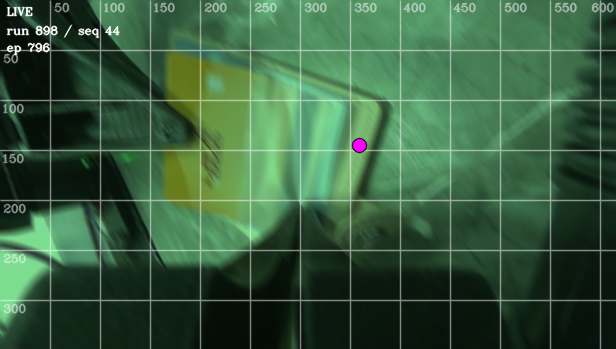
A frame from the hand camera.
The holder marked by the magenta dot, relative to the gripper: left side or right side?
Right!
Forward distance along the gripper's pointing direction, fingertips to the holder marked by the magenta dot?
Looks like 0.008 m.
